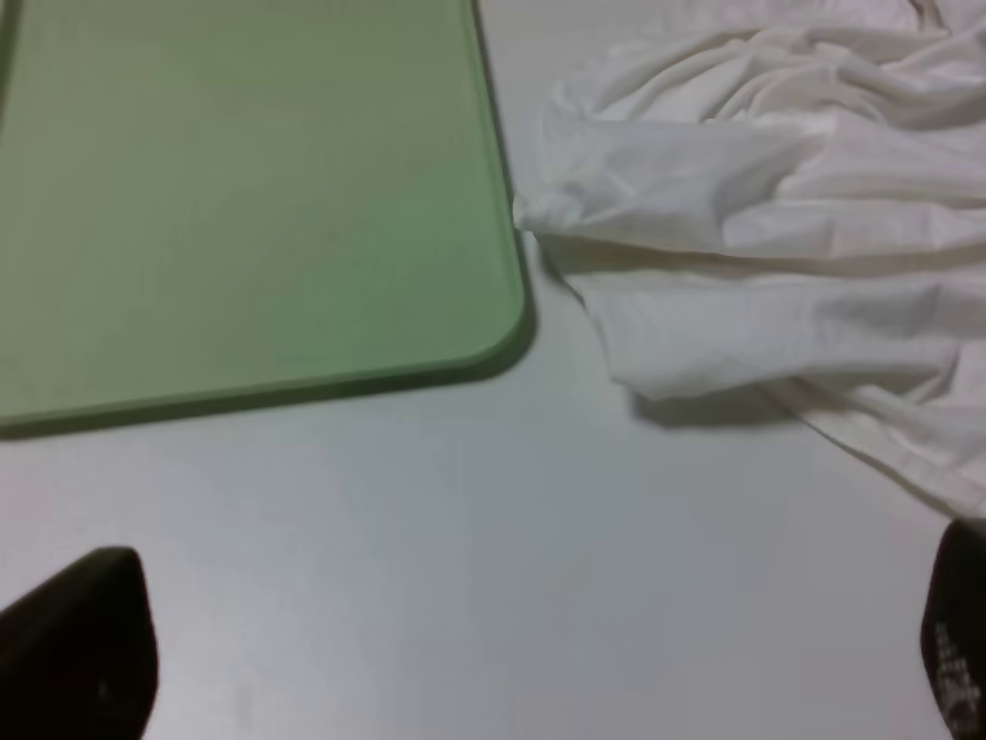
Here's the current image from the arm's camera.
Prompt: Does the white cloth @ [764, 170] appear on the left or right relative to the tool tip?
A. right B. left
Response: A. right

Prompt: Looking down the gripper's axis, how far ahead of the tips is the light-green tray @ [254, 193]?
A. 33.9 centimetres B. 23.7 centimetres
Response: A. 33.9 centimetres

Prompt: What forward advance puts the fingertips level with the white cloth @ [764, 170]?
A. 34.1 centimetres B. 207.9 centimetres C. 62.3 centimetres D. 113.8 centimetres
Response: A. 34.1 centimetres

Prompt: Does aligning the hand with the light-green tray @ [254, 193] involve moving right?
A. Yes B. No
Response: B. No

